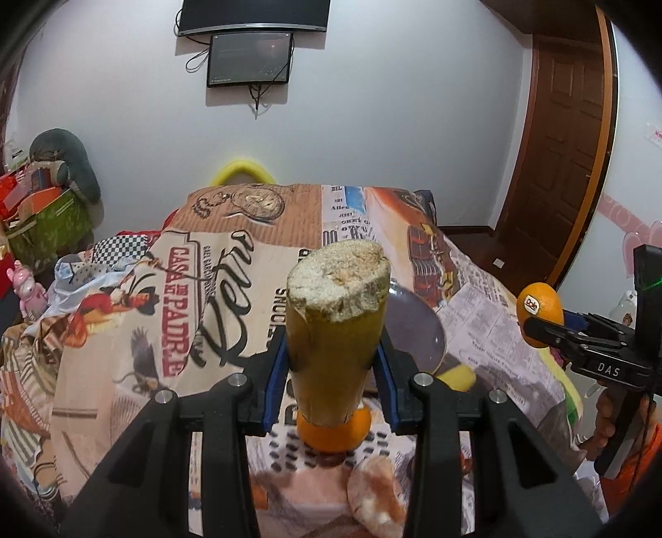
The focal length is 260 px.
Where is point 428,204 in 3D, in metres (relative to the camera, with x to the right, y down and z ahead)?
(0.596, -0.384, 1.461)

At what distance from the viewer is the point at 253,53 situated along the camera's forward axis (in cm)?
81.8

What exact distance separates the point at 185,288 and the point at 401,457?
0.358 meters

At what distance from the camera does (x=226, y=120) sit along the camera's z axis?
104.3 centimetres

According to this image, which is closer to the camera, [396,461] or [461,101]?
[396,461]

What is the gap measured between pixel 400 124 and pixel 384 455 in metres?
1.566

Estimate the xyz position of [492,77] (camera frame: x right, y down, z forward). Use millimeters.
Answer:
(1204, -1410, 1208)

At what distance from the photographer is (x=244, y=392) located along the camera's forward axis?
0.231ft

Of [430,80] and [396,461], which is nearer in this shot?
[396,461]

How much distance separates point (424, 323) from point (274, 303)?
217mm

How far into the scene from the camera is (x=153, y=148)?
970 mm

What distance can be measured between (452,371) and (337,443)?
16.2cm

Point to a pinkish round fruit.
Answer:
[375,497]

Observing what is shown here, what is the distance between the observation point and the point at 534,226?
1575 mm

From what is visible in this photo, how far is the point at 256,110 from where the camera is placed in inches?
41.79

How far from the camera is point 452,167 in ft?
5.243

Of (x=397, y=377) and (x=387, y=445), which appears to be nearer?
(x=397, y=377)

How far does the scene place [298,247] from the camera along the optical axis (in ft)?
1.585
